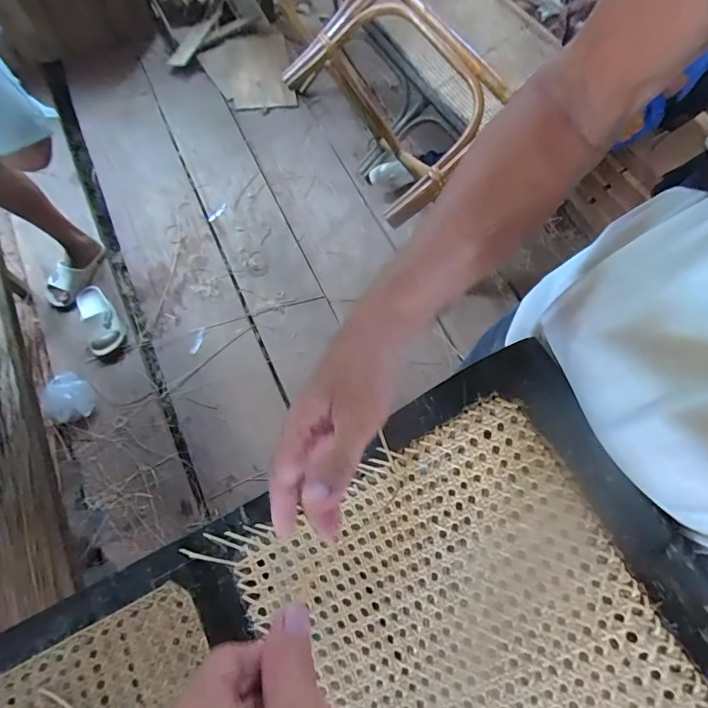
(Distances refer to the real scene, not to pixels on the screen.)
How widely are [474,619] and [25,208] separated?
1.41 metres

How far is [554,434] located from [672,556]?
116mm

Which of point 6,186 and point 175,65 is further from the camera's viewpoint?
point 175,65

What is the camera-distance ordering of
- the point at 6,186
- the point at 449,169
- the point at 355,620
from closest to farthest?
1. the point at 355,620
2. the point at 449,169
3. the point at 6,186

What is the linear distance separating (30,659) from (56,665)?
2.3 cm

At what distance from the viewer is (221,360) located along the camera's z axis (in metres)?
1.29

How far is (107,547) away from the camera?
1.05m

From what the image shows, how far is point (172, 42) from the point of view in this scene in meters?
1.77

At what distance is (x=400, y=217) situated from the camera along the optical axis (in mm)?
986

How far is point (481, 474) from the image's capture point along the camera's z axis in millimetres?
344

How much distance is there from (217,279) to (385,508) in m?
1.17

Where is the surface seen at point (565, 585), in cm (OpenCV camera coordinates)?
(15.7, 17.2, 31.4)

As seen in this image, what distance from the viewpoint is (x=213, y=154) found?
1.57 metres

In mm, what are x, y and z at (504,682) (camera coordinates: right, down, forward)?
(114, 248, 319)

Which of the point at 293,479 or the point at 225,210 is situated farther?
the point at 225,210

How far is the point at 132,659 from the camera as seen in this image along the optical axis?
1.210 feet

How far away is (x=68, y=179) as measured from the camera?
147.5 cm

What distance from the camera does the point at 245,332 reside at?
1317mm

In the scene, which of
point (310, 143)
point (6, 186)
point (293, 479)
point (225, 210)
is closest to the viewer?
point (293, 479)

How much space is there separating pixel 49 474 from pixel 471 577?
116.0 centimetres

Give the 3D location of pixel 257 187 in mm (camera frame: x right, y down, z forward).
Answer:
(-346, -596, 1515)

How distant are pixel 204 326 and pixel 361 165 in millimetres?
813

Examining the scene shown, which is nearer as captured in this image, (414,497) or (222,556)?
(414,497)
